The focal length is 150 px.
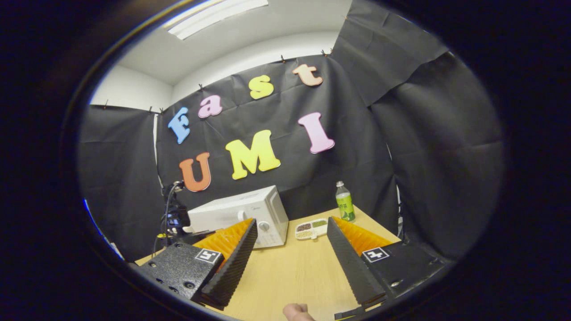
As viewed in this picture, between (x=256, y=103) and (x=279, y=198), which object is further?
(x=256, y=103)

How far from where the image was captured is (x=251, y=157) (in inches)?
36.44

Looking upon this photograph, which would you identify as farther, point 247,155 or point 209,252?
point 247,155

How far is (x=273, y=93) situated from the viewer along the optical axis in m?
0.95

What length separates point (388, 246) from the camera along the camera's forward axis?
66mm

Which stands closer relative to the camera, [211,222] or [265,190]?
[211,222]

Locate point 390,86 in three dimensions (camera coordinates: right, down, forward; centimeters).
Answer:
(56.9, -48.0, 51.2)

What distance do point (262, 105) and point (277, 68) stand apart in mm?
463

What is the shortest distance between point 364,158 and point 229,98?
44.51 inches

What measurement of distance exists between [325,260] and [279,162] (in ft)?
2.26

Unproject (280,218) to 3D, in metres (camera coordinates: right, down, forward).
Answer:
(-0.031, 0.280, 0.591)

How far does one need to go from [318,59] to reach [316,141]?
0.91 meters

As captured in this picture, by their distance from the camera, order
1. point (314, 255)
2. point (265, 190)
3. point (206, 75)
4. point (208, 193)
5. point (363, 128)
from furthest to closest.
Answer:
point (206, 75) > point (208, 193) > point (363, 128) > point (265, 190) > point (314, 255)

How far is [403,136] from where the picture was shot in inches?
22.52

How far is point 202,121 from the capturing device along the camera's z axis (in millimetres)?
976

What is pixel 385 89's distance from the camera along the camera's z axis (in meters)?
0.56

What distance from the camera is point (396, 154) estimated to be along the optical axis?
677 mm

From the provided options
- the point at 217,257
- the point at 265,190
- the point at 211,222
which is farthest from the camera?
the point at 265,190

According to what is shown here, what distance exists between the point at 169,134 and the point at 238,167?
2.544ft

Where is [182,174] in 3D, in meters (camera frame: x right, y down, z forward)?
(-0.821, 0.098, 0.894)

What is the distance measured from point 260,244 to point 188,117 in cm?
122.4

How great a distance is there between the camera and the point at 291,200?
84.8 centimetres

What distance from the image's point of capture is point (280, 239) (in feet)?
1.58
